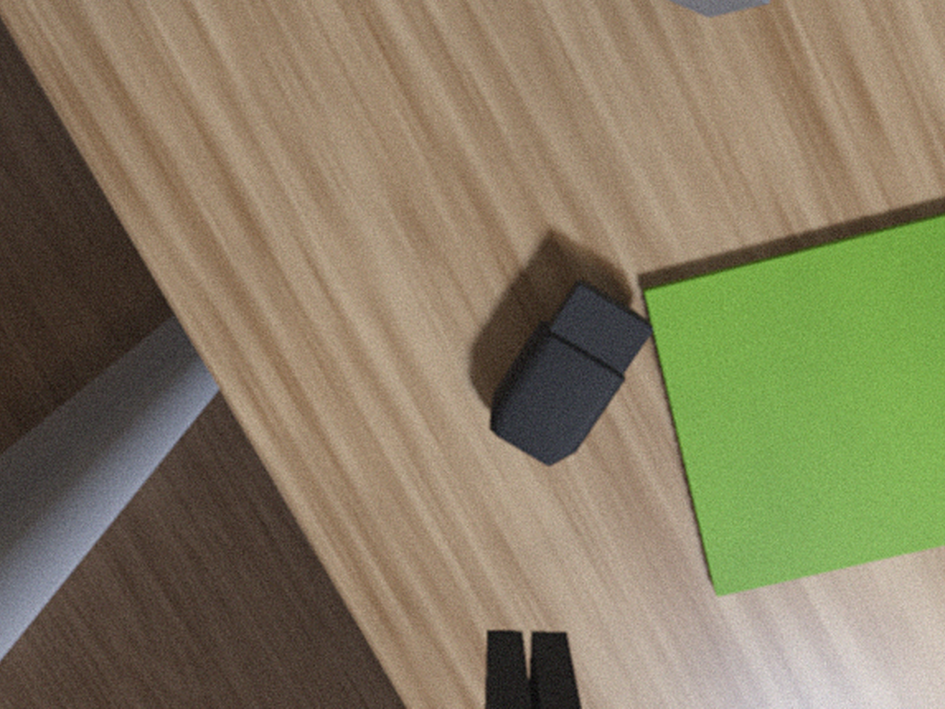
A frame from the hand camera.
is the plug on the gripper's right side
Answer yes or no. yes
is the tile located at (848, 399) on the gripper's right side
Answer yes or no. yes
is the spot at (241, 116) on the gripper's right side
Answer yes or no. no
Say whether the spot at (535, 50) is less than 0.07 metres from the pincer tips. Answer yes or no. no
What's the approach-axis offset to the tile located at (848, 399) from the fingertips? 0.101 metres
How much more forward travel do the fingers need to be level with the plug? 0.093 metres
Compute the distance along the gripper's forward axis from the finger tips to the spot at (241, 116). 0.105 metres
